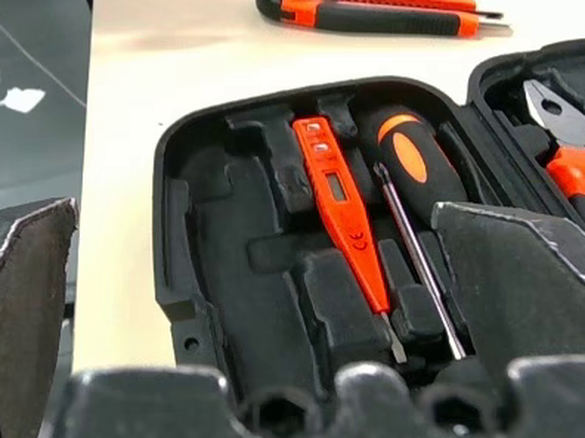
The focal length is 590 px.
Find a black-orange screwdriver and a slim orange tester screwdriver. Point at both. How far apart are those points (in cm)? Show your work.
Black-orange screwdriver: pixel (408, 160), depth ≈ 25.5 cm
Slim orange tester screwdriver: pixel (337, 196), depth ≈ 24.8 cm
Difference in the image plane ≈ 3.6 cm
Depth difference = 25.5 − 24.8 = 0.7 cm
Distance = √(difference in the image plane² + depth difference²) = √(3.6² + 0.7²) = 3.7 cm
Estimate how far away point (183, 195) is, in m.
0.25
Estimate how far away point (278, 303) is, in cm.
23.5
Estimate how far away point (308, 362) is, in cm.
21.7
